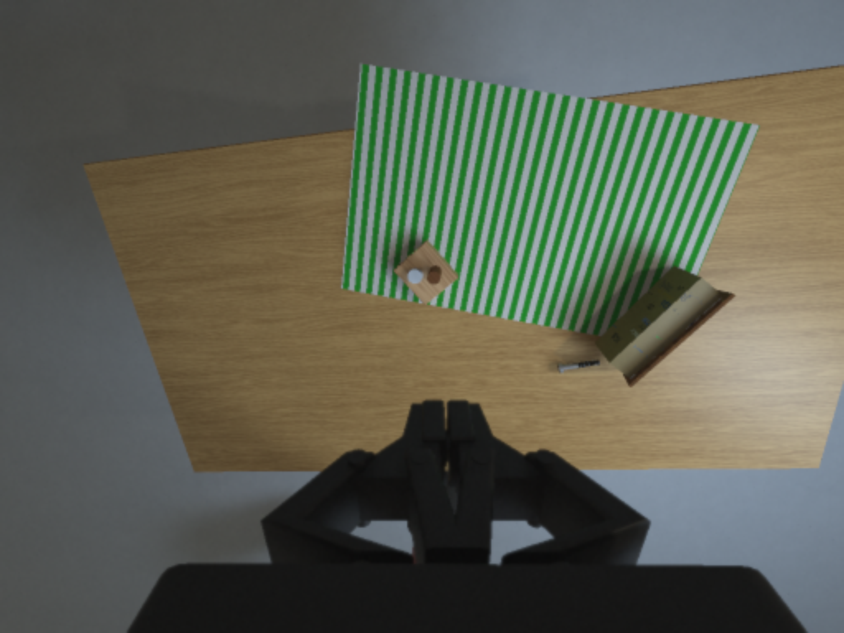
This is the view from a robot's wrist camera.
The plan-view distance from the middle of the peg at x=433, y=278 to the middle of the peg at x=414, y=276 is 26 millimetres.
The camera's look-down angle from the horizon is 69 degrees.
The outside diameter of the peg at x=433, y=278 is 16 millimetres.
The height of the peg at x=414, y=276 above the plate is 8 millimetres.
